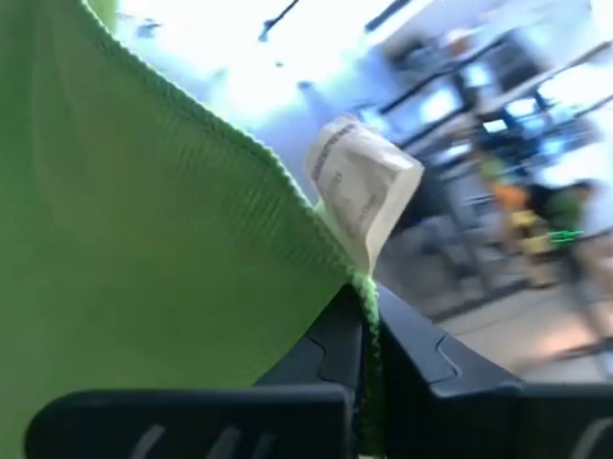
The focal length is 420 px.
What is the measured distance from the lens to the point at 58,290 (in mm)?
141

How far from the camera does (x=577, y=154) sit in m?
3.13

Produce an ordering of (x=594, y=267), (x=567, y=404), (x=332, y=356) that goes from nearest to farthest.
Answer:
(x=567, y=404) < (x=332, y=356) < (x=594, y=267)

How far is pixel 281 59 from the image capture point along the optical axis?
3045 millimetres

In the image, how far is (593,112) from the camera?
3.12 m

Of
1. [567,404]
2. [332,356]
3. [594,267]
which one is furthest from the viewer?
[594,267]

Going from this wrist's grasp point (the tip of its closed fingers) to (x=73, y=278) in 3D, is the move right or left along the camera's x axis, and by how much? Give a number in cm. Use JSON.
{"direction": "left", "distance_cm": 9.3}

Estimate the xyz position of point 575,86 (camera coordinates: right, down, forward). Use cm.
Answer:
(213.7, -114.3, 317.3)

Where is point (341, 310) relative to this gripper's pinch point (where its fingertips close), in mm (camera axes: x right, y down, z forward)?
(-7, -2, -23)

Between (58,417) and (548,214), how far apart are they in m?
3.66

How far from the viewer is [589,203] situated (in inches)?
121.20

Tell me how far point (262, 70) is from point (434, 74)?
150.8cm

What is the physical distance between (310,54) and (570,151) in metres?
2.25

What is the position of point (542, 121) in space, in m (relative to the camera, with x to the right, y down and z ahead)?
(1.878, -0.860, 3.197)

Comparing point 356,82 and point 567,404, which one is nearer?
point 567,404

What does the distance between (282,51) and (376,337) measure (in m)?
3.35

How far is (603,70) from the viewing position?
10.219ft

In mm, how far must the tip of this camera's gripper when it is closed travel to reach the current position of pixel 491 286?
3461

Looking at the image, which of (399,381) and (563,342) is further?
(563,342)

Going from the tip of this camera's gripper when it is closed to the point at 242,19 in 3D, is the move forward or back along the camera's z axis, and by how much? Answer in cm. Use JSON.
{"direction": "forward", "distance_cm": 272.8}

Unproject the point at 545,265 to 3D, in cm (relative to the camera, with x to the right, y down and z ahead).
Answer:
(188.1, 28.5, 314.8)

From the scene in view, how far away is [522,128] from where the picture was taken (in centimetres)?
319.7

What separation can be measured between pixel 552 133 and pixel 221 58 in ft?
8.41

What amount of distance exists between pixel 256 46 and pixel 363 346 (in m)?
3.07

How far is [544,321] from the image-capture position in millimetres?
3144

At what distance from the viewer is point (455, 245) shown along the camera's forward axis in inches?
126.72
